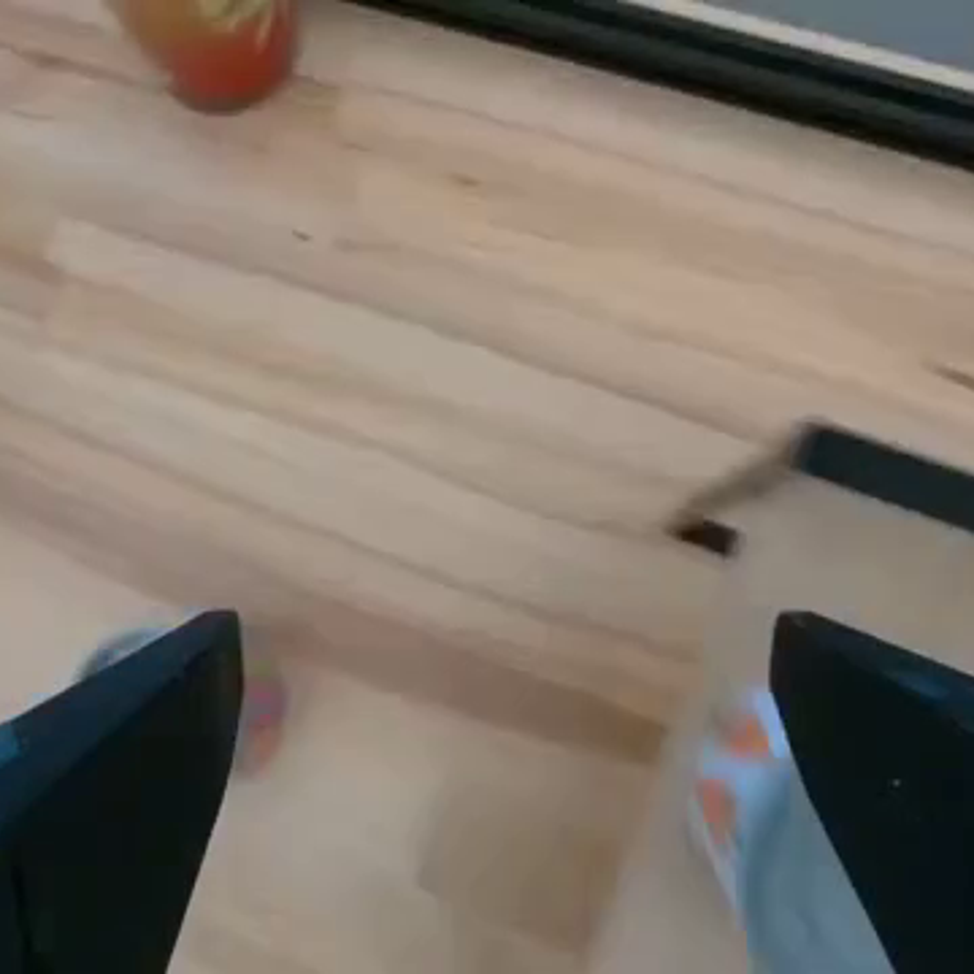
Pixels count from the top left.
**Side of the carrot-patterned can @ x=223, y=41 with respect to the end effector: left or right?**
left

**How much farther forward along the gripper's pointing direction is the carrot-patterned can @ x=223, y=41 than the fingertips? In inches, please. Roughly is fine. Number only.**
11

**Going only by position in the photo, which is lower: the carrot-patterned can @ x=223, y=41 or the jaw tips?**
the jaw tips

